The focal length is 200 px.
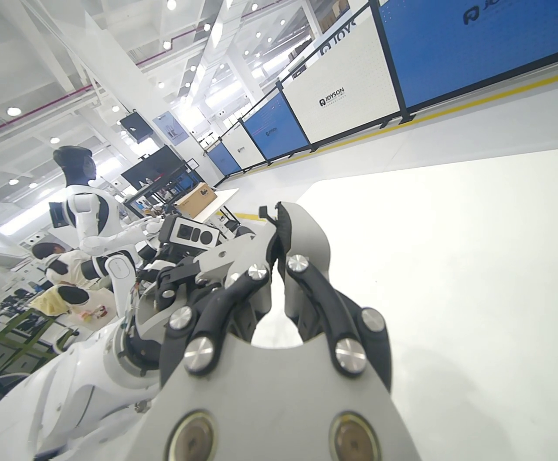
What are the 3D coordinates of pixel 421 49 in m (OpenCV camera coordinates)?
(1.110, -1.445, 1.686)

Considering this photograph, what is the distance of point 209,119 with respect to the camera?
530.4cm

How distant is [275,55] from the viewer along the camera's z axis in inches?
205.62

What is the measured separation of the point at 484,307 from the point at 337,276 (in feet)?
0.635

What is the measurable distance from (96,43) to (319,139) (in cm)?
356.7

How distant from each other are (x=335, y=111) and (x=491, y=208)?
266.4 cm

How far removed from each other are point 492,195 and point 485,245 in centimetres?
9.9

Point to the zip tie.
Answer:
(262, 212)

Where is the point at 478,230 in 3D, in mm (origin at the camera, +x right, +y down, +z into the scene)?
(265, 21, 278)

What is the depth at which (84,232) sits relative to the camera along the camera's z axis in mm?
929

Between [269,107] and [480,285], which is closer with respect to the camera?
[480,285]

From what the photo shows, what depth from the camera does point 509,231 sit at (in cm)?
25.5

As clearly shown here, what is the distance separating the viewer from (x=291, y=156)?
3.767m

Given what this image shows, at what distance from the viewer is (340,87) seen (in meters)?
2.309

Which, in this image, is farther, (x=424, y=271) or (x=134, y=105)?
(x=134, y=105)

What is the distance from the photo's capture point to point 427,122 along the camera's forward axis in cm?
189.7

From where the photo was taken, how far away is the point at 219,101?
535.3 cm

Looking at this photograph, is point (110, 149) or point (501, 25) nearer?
point (501, 25)
